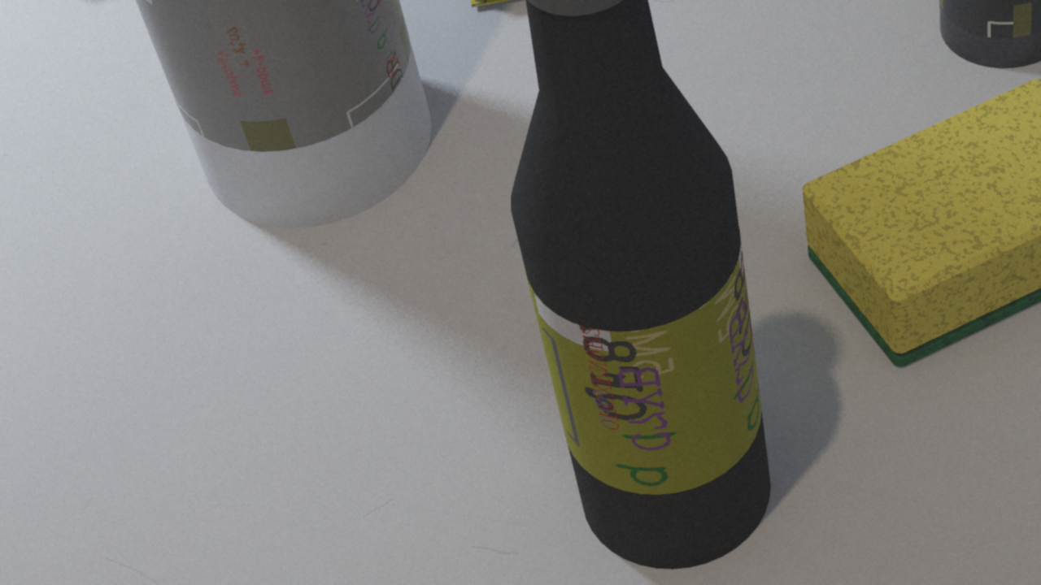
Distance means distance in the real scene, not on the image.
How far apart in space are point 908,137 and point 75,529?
0.30 m

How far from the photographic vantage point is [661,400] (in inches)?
22.73

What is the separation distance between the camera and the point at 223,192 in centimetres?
76.8

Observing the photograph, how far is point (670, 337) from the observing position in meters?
0.56

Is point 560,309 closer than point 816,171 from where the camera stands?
Yes

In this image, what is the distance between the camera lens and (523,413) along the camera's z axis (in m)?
0.69

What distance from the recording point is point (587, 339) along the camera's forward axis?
562 mm

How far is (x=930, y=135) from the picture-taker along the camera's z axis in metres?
0.69

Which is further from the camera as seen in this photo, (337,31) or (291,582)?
(337,31)

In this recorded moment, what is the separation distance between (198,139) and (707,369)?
0.832 ft

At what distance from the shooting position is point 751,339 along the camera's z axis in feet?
1.95

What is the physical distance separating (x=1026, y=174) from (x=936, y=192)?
3.0cm

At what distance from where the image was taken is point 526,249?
55.4 cm

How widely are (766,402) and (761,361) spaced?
0.02 metres

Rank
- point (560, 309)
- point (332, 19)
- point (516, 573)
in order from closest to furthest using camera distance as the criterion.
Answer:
point (560, 309), point (516, 573), point (332, 19)

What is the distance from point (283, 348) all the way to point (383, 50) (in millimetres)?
110

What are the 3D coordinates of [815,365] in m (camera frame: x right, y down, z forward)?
(0.097, 0.024, 0.683)

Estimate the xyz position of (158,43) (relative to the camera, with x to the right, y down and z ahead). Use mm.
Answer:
(-125, -86, 719)

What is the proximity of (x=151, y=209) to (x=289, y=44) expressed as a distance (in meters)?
0.12

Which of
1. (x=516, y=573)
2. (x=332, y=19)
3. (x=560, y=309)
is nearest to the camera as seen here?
(x=560, y=309)

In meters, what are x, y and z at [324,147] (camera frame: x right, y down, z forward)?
(-0.069, -0.051, 0.735)

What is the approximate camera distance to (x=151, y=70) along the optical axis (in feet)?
2.74
